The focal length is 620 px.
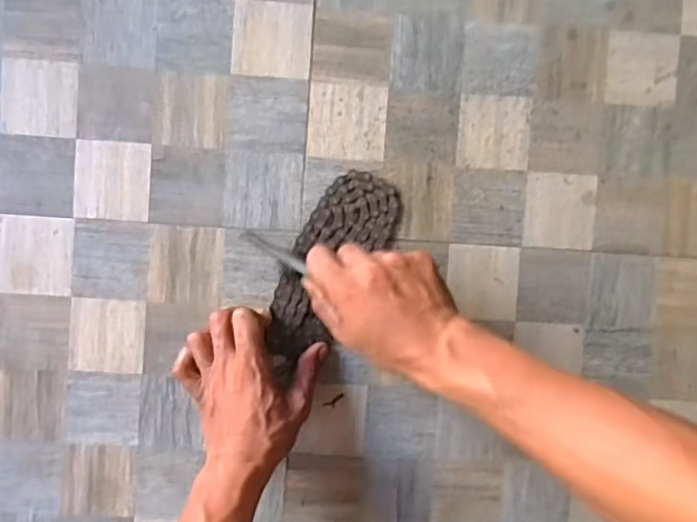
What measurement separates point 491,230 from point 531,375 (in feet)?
0.607

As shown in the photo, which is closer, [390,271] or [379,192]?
[390,271]

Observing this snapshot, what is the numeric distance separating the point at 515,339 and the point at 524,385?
0.531 feet

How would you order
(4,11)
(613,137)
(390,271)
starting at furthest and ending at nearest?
(613,137), (4,11), (390,271)

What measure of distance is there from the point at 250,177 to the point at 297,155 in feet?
0.153

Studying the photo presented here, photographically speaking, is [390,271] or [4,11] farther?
[4,11]

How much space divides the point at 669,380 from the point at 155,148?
514mm

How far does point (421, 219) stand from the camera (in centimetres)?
56.6

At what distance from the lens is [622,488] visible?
37.2 cm

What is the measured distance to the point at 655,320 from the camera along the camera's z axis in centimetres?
59.1

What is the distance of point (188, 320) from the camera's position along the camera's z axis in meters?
0.549

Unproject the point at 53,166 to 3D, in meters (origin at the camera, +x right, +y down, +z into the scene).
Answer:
(-0.257, -0.083, 0.535)

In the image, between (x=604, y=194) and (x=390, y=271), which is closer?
(x=390, y=271)

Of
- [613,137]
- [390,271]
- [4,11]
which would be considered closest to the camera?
[390,271]

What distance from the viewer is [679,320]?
0.591 m

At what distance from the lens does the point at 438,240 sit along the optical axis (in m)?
0.568

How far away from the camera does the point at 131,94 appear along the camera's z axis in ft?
1.755

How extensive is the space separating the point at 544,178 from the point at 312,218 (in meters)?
0.213

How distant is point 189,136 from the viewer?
1.781ft

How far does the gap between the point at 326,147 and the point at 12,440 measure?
38.2cm

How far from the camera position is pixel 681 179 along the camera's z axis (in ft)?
1.926

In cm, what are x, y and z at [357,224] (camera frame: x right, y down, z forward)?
(0.8, -3.3, 55.5)

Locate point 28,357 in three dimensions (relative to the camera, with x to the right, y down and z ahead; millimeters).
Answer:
(-281, 85, 536)
